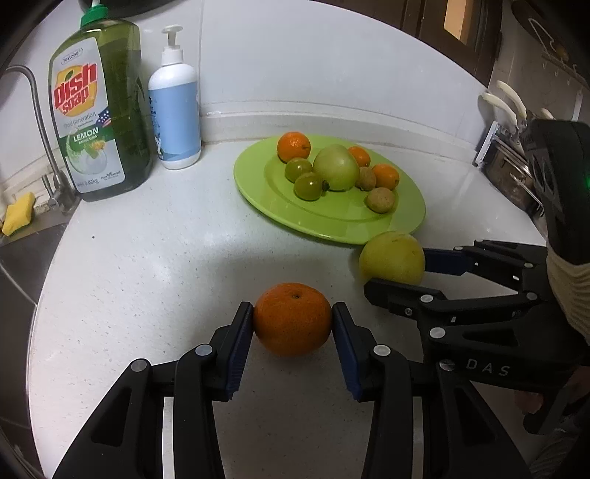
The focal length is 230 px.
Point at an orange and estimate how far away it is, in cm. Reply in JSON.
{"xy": [291, 313], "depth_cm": 10.1}
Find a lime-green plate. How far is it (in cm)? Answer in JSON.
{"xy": [339, 217], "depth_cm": 21.1}
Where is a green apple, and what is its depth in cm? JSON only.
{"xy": [394, 257], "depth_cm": 13.0}
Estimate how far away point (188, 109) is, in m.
0.202
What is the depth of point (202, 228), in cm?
18.9
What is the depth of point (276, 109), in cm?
31.0
